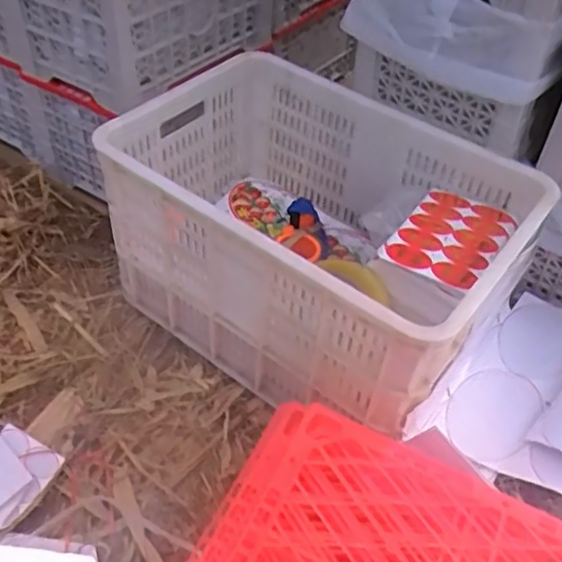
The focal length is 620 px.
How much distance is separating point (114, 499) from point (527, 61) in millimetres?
785

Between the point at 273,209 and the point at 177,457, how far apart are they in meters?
0.439

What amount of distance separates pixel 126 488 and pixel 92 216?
544 millimetres

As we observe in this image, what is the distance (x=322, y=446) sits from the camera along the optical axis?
2.064 ft

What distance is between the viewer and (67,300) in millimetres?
1021

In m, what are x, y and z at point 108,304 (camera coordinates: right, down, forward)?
(-0.279, 0.038, 1.005)

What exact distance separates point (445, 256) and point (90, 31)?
64.3 cm

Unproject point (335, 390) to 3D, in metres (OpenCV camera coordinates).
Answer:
(0.069, 0.138, 0.790)

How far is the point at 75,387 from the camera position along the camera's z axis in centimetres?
94.7

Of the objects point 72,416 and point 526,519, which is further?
point 72,416

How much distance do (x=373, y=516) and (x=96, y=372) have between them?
52.9 cm

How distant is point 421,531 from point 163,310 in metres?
0.519

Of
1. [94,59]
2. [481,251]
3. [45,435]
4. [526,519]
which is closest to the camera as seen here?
[526,519]

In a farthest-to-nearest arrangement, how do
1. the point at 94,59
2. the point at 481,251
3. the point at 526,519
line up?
1. the point at 94,59
2. the point at 481,251
3. the point at 526,519

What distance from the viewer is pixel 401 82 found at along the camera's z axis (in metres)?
0.942

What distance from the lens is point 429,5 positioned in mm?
869

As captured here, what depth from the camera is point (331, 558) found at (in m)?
0.567

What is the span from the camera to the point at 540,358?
0.952m

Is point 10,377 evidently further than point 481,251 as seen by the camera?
Yes

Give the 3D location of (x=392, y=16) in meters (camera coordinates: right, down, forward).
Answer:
(0.162, -0.383, 0.895)

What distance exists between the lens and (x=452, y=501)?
602mm

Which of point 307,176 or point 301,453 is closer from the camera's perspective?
point 301,453

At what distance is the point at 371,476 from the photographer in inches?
24.66
